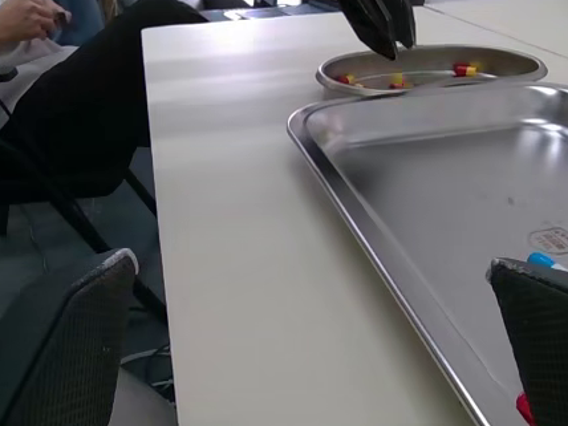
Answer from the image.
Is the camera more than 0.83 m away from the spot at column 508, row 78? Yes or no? No
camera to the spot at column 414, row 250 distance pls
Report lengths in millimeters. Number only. 237
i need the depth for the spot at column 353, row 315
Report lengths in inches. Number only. 7.9
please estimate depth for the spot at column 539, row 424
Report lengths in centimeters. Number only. 8.5
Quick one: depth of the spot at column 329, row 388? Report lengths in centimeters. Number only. 17.1
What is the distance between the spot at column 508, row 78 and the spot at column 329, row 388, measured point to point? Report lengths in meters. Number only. 0.276
